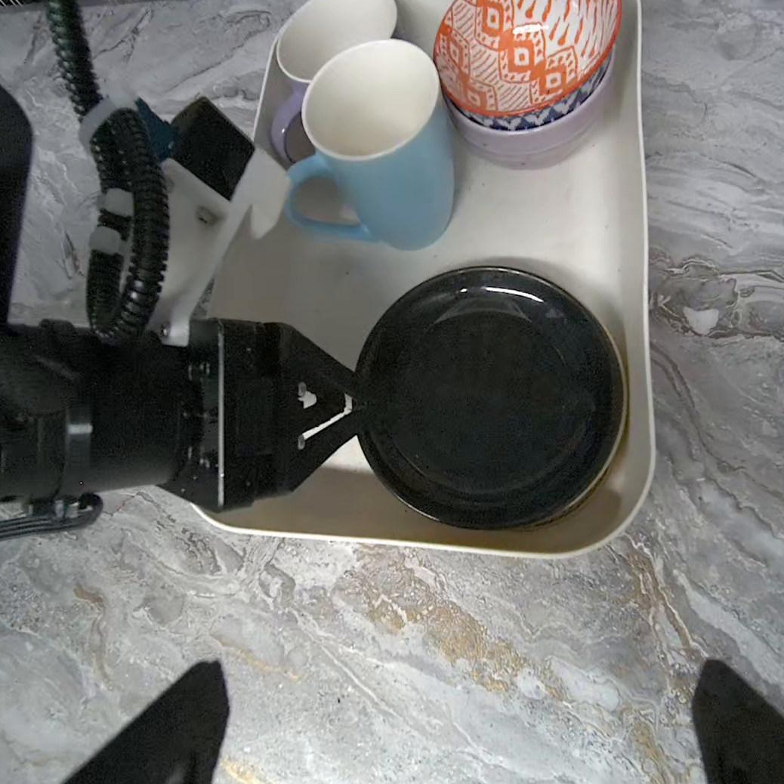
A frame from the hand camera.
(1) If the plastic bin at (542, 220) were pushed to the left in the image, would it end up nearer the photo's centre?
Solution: yes
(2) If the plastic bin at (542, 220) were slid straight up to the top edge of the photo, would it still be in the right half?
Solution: yes
